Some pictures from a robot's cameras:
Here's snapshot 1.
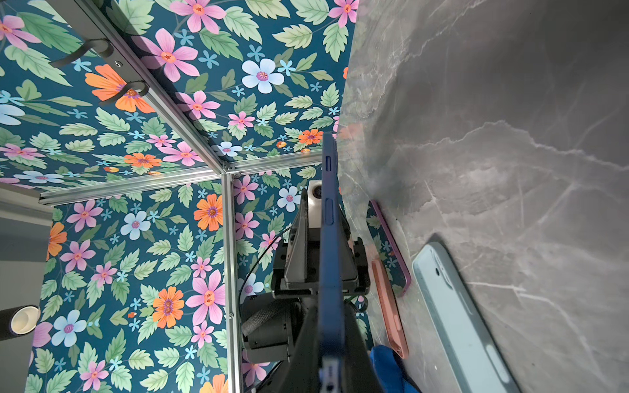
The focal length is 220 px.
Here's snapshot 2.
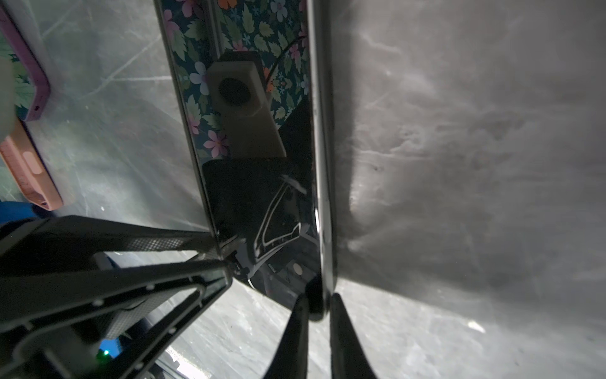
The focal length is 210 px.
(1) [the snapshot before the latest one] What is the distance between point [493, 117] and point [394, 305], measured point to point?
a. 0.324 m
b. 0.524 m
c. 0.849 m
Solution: a
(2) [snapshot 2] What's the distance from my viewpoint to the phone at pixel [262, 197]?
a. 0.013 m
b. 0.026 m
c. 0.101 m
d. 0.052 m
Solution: c
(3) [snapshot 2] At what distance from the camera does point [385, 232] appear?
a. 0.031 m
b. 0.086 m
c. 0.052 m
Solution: b
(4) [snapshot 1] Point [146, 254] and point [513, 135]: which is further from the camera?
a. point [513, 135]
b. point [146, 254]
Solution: b
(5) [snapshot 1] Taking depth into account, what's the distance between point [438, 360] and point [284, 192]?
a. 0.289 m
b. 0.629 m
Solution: b
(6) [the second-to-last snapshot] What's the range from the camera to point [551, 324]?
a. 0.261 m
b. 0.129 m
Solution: b
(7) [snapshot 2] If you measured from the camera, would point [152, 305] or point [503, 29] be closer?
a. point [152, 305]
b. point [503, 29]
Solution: b
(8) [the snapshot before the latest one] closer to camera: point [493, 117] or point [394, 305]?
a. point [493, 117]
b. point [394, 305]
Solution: a
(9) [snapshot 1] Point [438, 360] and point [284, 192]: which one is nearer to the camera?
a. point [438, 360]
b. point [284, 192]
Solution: a
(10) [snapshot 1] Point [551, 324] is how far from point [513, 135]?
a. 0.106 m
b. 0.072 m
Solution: a
